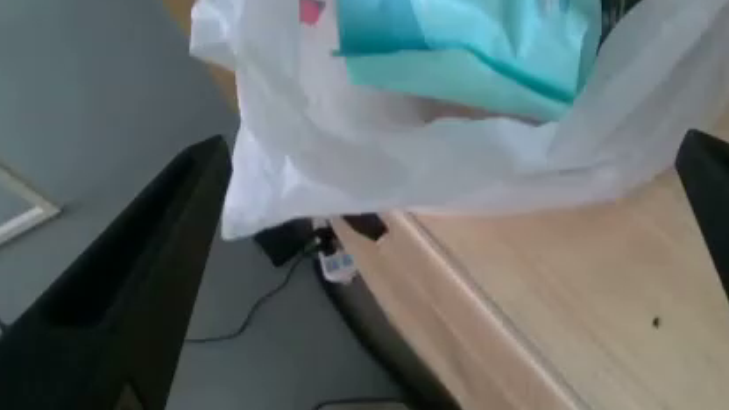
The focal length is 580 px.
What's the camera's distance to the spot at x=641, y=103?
8.9 inches

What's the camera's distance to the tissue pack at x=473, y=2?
7.7 inches

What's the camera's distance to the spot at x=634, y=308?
9.4 inches

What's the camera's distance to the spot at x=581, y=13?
7.7 inches

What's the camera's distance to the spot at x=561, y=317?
9.6 inches

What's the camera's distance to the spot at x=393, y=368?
45.6 inches

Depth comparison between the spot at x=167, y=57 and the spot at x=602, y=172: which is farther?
the spot at x=167, y=57

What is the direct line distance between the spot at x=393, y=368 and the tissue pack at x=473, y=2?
40.9 inches

